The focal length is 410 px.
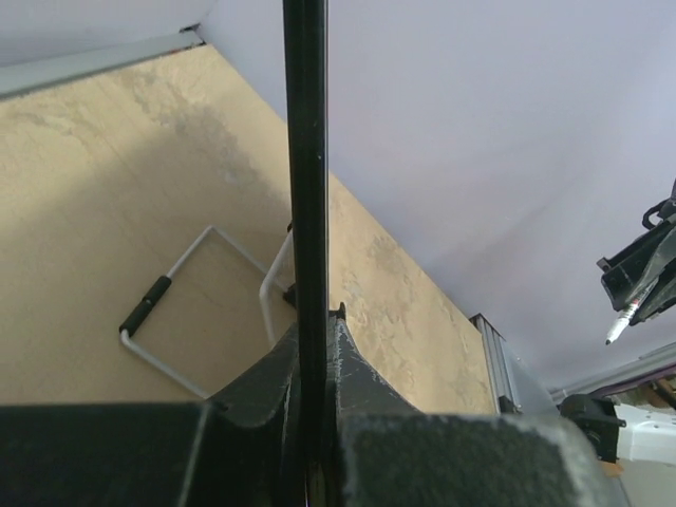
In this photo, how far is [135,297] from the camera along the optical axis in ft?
0.964

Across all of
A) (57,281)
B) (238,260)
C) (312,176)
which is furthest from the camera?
(238,260)

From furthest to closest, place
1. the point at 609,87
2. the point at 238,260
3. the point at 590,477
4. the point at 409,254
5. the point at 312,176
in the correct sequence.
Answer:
the point at 409,254, the point at 609,87, the point at 238,260, the point at 312,176, the point at 590,477

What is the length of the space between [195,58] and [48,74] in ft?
0.762

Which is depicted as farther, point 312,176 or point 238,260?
point 238,260

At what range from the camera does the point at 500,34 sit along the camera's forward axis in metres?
0.580

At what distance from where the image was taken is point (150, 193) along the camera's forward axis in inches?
14.06

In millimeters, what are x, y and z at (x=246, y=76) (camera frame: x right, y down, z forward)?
(-159, -292, 664)

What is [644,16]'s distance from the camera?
1.780ft

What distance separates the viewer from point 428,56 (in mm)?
607

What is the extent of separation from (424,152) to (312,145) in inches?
25.53

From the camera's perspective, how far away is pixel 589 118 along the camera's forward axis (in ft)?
2.034

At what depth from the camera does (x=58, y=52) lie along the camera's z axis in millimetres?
363

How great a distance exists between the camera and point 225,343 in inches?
13.15

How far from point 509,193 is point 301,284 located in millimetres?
697

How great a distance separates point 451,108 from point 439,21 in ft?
0.403

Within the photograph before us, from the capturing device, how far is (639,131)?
621mm

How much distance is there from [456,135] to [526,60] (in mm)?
141

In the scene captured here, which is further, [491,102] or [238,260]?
[491,102]

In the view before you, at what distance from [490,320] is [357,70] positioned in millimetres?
565

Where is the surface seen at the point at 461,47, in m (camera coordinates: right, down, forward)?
(0.169, -0.306, 0.595)

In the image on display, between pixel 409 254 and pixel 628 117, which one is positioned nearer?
pixel 628 117

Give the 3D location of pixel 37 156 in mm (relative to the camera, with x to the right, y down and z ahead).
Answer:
(-223, -72, 295)
